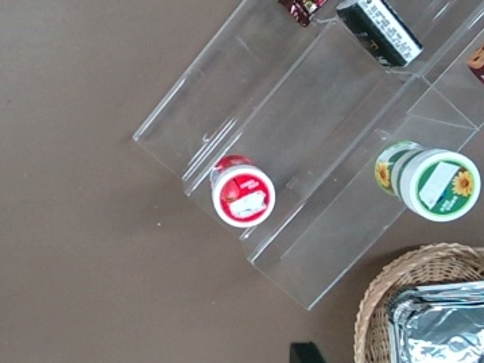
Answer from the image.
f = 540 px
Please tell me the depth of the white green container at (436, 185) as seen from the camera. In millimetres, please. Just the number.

390

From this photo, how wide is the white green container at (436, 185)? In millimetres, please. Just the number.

48

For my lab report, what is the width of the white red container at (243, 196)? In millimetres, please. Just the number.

61

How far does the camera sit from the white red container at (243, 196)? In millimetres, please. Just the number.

414

